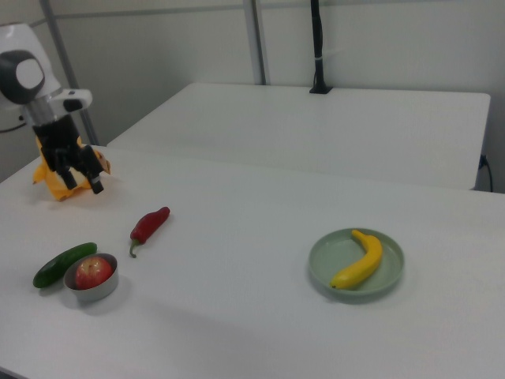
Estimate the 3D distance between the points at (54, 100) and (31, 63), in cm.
8.8
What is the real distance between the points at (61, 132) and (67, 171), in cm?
13.2
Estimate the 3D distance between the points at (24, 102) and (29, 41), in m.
0.12
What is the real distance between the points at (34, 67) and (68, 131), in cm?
14.6
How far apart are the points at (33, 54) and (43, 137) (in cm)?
15.7
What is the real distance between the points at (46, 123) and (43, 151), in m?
0.10
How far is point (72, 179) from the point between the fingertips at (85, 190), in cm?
4.8
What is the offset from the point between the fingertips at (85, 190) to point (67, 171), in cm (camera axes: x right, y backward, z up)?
-4.3, -1.1, 4.1
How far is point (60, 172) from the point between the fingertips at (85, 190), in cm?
6.4
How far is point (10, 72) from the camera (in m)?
0.78
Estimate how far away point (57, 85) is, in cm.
90.9
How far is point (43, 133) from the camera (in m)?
0.92
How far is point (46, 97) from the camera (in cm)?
88.3
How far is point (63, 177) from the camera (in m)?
1.02
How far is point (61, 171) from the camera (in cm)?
101.1
